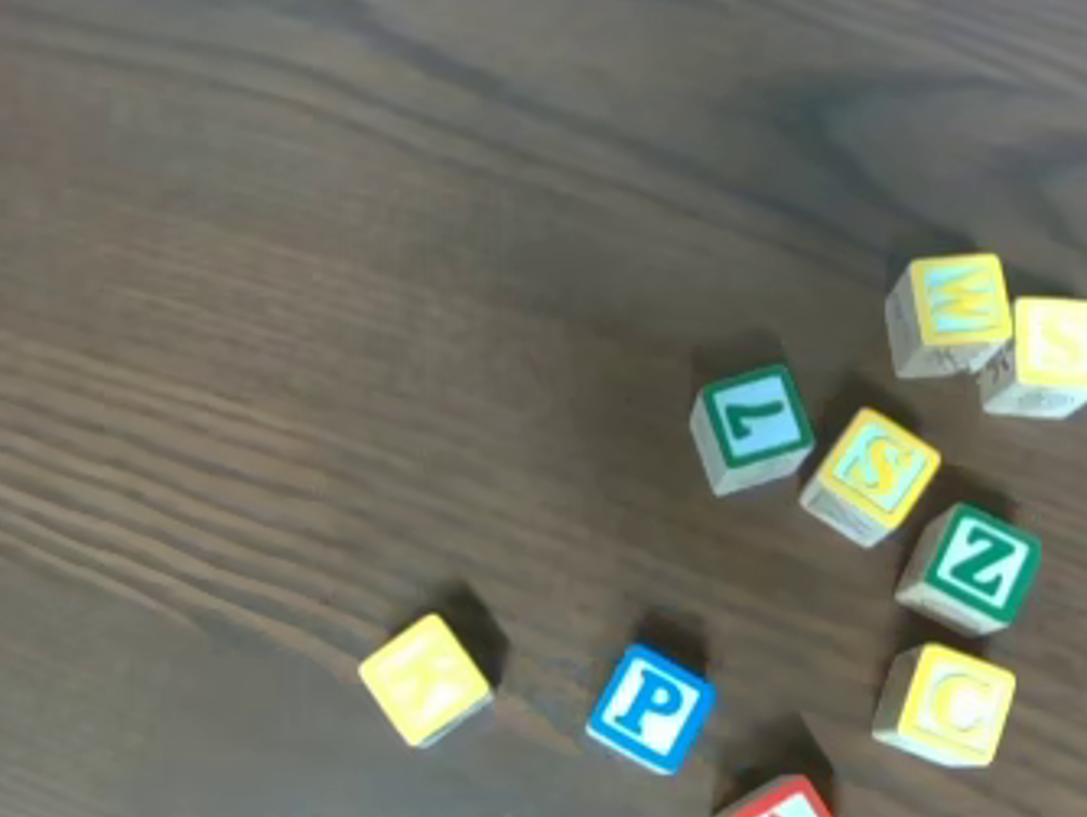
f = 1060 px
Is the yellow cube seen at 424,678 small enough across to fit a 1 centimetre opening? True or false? false
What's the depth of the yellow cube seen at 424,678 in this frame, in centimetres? It's 32.7 centimetres away.
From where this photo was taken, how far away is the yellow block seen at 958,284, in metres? The depth is 0.347 metres.
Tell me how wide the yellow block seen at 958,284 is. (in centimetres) Just about 2.9 centimetres.
